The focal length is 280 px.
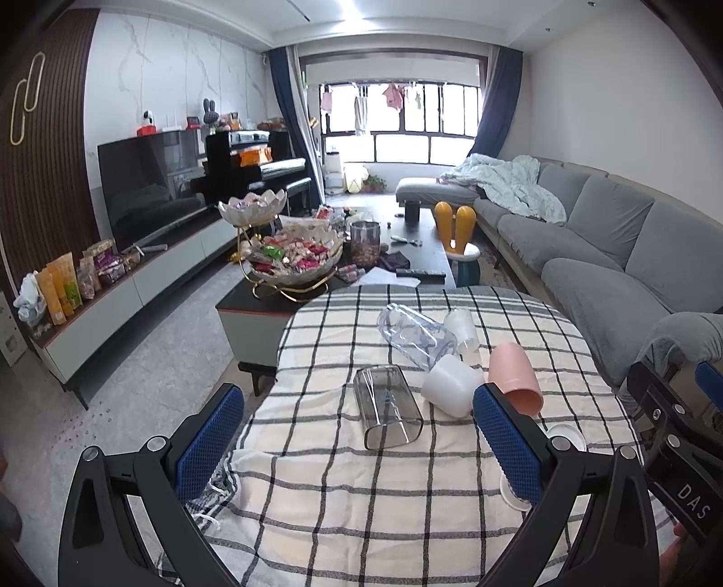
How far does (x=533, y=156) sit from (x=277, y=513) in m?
3.714

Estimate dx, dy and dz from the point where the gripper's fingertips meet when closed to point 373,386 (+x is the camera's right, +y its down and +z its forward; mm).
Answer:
(20, 66, 210)

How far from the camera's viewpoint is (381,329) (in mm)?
439

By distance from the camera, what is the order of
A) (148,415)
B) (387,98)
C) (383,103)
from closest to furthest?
(148,415), (387,98), (383,103)

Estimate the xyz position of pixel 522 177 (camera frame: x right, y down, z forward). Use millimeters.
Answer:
(1497, -1184, 2011)

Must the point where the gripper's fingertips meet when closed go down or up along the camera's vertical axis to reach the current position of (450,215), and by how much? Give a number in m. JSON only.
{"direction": "up", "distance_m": 0.511}

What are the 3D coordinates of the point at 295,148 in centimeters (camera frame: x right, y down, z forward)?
(-79.9, -199.9, 304.2)

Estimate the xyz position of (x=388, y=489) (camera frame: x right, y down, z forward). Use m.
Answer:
(0.032, 0.197, 0.252)

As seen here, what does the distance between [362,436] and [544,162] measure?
3.041m

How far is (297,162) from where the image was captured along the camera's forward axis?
2.826m

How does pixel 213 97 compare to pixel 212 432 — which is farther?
pixel 213 97

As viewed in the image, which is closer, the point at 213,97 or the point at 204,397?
the point at 204,397

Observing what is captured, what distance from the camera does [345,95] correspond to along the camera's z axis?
3464mm

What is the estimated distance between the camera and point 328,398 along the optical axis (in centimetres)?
36.3

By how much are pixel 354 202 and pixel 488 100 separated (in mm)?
2324

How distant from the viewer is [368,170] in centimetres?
433.5

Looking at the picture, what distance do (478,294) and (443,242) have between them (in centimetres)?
93.3

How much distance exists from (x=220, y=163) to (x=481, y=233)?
240.8cm

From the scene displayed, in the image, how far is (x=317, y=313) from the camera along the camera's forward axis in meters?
0.541

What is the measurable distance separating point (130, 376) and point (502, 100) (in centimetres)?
419.3

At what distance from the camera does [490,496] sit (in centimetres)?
22.7

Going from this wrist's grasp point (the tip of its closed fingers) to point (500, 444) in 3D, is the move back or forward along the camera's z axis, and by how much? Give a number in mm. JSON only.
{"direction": "back", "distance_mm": 55}

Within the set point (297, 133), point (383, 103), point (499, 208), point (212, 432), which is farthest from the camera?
point (383, 103)

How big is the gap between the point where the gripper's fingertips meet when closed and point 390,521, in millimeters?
207

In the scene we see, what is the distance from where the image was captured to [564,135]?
175.5 centimetres

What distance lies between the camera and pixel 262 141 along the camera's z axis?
2.578 metres

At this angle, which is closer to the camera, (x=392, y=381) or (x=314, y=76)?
(x=392, y=381)
